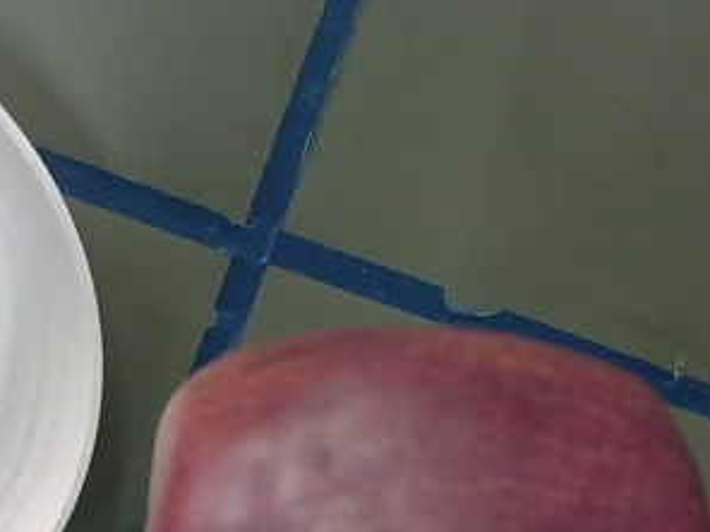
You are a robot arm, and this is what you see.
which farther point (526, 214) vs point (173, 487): point (526, 214)
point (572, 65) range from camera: 0.31 meters
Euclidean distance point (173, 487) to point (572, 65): 0.21 meters
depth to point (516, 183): 0.31 meters
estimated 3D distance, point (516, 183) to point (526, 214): 0.01 meters
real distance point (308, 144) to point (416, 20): 0.04 meters
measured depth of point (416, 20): 0.30 meters
